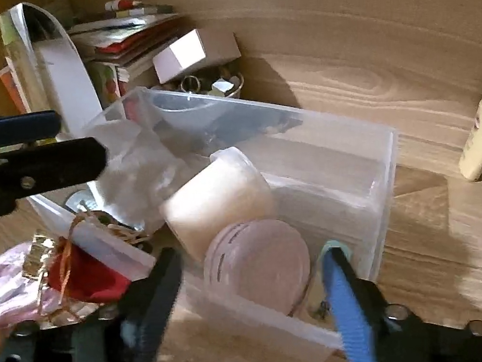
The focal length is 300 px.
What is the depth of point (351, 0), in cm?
23.7
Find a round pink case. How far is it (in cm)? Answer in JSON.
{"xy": [260, 265], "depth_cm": 15.7}
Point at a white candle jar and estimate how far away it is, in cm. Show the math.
Pixel: (217, 198)
Edge pixels: (173, 233), (261, 174)
Apparent span = √((261 − 173)² + (233 − 174)²) = 106 px
Real span ≈ 6.7 cm
Distance = focal length × real span ÷ apparent span = 300 × 6.7 ÷ 106 = 19.0 cm
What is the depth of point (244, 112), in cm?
24.7
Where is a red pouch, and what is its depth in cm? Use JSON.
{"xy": [87, 275], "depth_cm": 20.1}
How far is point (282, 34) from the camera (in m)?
0.29
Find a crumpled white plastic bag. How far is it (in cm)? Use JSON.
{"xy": [140, 169], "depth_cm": 21.4}
